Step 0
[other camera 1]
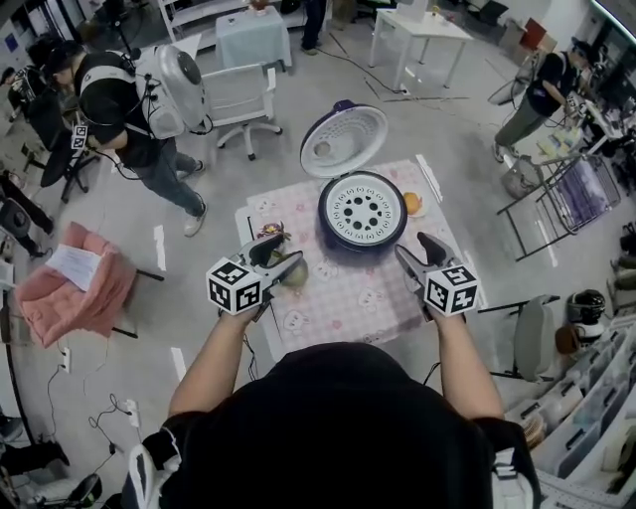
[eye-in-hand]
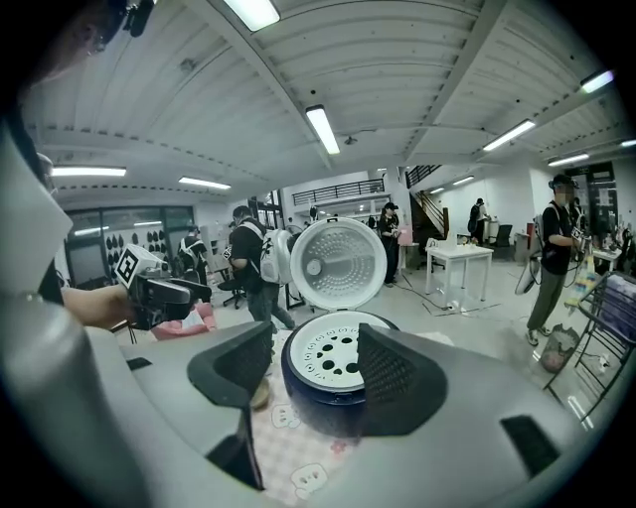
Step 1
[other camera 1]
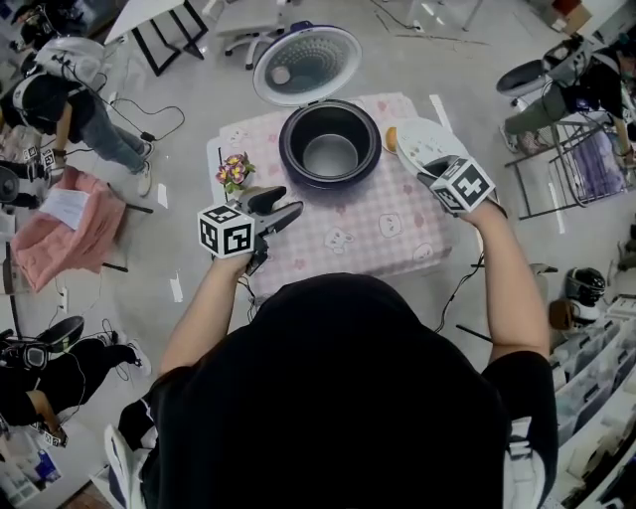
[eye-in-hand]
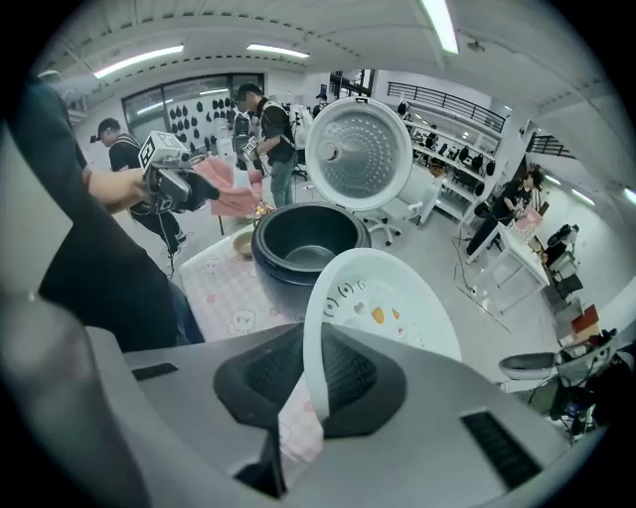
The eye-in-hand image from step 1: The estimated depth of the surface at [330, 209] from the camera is 0.4 meters.
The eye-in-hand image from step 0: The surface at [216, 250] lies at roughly 3.9 meters from the camera.
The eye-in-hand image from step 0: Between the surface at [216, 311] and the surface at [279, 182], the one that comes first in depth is the surface at [216, 311].
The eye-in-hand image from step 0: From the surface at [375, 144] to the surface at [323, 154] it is 1.1 meters.
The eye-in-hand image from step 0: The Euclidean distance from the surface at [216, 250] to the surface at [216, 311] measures 2.1 meters.
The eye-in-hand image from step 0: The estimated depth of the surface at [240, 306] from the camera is 2.6 meters.
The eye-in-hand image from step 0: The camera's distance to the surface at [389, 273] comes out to 2.7 meters.
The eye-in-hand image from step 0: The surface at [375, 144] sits 2.6 meters from the camera.
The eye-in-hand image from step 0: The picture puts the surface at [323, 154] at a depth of 2.7 meters.
